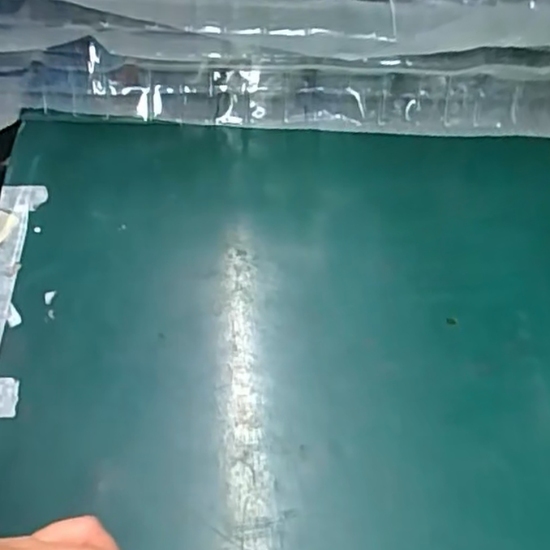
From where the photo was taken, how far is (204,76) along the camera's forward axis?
41.7cm

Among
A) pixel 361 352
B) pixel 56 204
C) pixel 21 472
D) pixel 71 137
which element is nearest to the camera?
pixel 21 472

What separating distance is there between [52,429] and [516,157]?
334 millimetres

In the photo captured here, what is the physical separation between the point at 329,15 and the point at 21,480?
0.303 metres

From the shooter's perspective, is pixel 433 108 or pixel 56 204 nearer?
pixel 56 204

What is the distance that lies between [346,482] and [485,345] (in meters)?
0.108

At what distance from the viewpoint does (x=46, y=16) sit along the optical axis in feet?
1.210

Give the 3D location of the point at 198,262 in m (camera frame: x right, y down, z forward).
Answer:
(-0.043, -0.007, 0.352)

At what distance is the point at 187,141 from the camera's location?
0.417m

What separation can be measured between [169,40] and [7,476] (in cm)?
26.1

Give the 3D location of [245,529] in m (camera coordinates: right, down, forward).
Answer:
(-0.012, 0.106, 0.265)

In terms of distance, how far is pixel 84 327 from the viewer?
32.0 centimetres

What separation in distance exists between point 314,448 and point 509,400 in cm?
10.0

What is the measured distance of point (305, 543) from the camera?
0.860 ft

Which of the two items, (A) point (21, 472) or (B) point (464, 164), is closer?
(A) point (21, 472)

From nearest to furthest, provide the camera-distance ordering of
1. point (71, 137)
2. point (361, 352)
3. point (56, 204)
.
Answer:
1. point (361, 352)
2. point (56, 204)
3. point (71, 137)

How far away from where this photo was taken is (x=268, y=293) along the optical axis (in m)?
0.342

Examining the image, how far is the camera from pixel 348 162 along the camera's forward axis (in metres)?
0.412

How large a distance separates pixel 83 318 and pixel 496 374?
8.35 inches

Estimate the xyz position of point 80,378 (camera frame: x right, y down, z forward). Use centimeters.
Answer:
(-9.3, 4.9, 30.2)

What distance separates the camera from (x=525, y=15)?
0.379 meters

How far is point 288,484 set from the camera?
0.910 feet

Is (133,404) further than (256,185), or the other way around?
(256,185)
